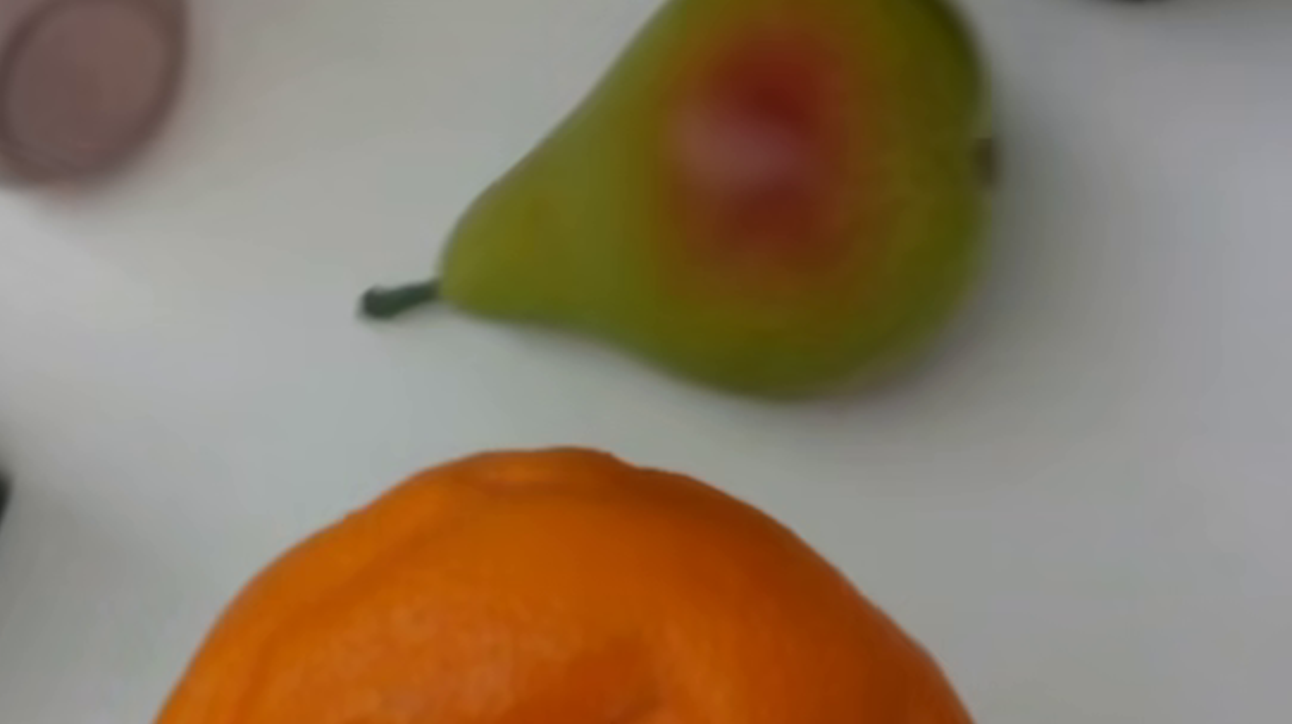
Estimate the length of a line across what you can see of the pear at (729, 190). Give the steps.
Physical span ≈ 8.2 cm
Opposite edges: (485, 190), (983, 190)
Span in pixels = 983 − 485 = 498 px
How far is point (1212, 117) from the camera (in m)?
0.260
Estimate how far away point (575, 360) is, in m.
0.275
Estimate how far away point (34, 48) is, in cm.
26.1
